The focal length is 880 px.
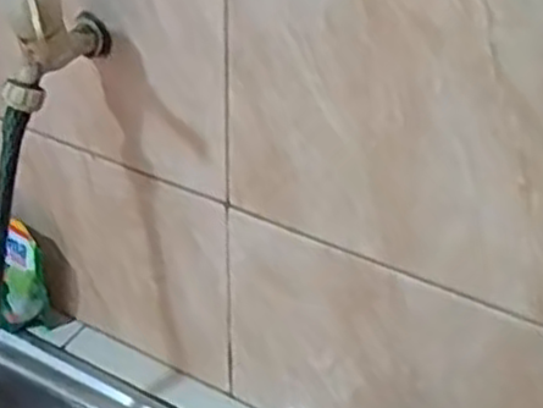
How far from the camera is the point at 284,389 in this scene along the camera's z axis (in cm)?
84.6

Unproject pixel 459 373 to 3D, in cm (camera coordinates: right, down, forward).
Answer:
(14.4, 13.3, 70.3)

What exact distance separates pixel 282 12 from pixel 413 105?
107 millimetres

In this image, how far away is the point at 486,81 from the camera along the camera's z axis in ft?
1.80

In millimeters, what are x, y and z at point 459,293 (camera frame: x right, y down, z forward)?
(133, 65, 650)

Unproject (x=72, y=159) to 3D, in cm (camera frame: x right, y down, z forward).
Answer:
(-18.7, -4.2, 81.0)

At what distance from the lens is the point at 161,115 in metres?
0.72

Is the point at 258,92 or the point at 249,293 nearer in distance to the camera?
the point at 258,92

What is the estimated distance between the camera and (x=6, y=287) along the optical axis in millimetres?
891

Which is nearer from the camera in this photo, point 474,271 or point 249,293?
point 474,271

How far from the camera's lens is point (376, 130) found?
609 millimetres

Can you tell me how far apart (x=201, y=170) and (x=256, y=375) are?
235 mm

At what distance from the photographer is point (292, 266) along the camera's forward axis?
0.74m

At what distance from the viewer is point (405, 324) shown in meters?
0.70

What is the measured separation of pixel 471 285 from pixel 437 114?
0.453 ft

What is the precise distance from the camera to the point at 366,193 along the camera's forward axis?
0.65 metres

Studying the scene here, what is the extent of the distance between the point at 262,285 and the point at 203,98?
7.45 inches

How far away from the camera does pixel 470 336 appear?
2.205 ft

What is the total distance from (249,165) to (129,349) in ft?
1.10

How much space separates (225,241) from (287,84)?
0.19 meters
